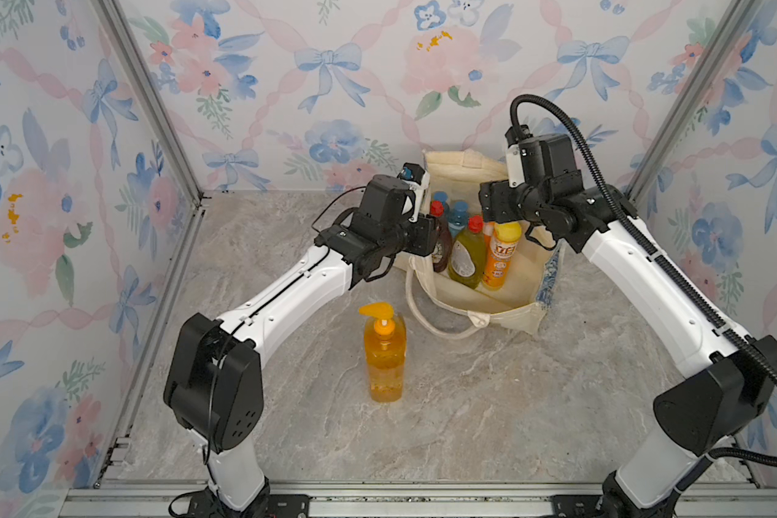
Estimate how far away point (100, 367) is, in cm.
86.5
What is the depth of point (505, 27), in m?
0.935
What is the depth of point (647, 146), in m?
1.155
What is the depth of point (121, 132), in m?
0.933
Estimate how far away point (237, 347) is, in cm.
46.6
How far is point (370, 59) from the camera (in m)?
0.981
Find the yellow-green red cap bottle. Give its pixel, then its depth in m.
(467, 257), 0.963 m
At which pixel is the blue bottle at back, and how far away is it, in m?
(456, 218), 1.007 m
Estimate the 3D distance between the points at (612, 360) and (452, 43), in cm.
73.5
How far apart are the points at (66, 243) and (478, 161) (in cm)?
74.6
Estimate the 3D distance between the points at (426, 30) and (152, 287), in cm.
83.7
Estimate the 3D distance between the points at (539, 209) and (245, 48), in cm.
70.8
